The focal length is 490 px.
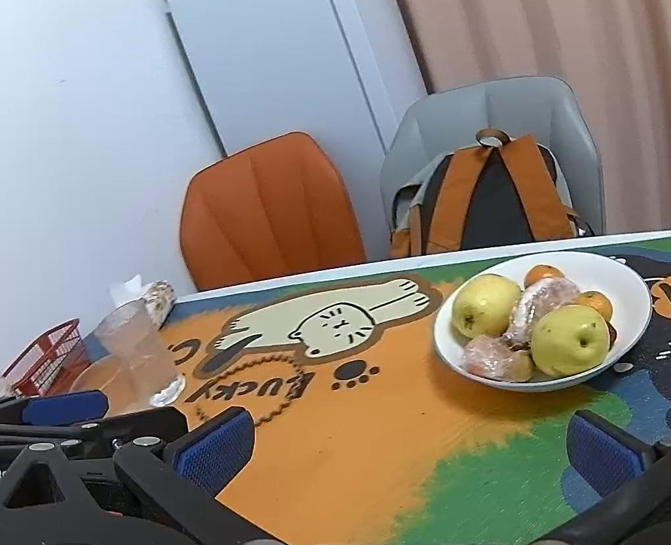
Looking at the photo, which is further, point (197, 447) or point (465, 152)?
point (465, 152)

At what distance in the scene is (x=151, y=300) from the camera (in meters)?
0.84

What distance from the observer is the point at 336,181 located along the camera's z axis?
122.6cm

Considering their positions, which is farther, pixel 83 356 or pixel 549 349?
pixel 83 356

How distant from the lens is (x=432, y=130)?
101.4 cm

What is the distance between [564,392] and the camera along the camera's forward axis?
37.0cm

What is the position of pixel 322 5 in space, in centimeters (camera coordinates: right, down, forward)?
(-5.5, -68.4, 112.2)

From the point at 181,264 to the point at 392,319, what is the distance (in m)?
0.87

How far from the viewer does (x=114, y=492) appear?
0.259ft

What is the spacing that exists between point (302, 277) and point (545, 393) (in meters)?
0.48

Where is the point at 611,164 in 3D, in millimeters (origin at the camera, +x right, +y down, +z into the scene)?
(922, -382, 1441)

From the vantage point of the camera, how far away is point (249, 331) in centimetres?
69.4

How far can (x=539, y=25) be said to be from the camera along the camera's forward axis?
1328mm

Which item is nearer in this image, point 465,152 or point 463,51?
point 465,152

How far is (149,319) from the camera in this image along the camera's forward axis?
22.98 inches

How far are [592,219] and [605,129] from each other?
831mm

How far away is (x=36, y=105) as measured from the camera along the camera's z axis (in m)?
0.93

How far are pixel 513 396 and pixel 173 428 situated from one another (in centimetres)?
28.9

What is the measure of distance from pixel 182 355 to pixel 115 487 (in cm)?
66.8

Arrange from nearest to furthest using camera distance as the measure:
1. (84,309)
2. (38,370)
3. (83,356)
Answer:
(38,370) < (83,356) < (84,309)

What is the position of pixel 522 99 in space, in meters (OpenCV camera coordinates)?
(0.368, -0.358, 0.897)

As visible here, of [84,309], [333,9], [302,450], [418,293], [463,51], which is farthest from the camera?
[463,51]

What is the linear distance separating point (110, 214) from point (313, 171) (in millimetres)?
532
